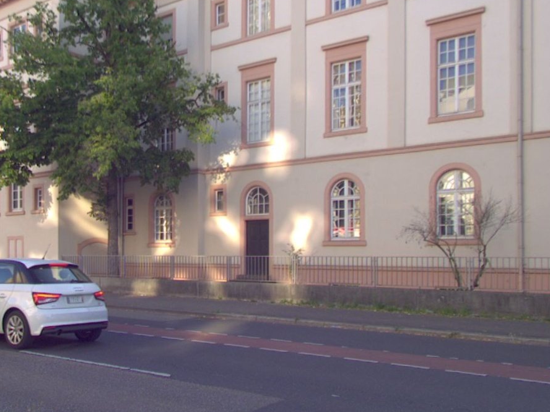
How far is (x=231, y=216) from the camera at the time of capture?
81.1 feet

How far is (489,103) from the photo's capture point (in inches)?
807

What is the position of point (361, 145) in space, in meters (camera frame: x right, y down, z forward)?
(2.80, -1.97, 22.33)

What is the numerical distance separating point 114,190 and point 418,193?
36.3 ft

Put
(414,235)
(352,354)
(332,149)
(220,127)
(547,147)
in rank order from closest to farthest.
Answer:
(352,354) < (547,147) < (414,235) < (332,149) < (220,127)

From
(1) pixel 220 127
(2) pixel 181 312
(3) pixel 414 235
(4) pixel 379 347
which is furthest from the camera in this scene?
(1) pixel 220 127

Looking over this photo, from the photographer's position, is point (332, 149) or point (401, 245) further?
point (332, 149)

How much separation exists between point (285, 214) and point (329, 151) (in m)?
2.71

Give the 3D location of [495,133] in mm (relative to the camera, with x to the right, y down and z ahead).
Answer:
(6311, -2029, 20314)

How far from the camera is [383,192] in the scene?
856 inches

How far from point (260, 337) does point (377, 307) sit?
18.3 ft

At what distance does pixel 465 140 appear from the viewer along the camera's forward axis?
67.6 ft

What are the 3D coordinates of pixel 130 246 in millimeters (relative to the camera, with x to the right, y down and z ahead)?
(-6350, 1713, 26798)

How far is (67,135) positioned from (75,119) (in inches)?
56.1

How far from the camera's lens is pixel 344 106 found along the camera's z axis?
75.0 feet

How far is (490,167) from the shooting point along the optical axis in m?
20.2

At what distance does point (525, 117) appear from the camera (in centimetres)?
1989

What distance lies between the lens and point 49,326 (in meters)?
8.54

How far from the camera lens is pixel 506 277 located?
19.8 metres

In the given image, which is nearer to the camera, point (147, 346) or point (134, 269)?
point (147, 346)

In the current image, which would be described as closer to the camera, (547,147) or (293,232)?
(547,147)

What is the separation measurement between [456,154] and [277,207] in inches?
249

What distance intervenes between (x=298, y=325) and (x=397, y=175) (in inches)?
330
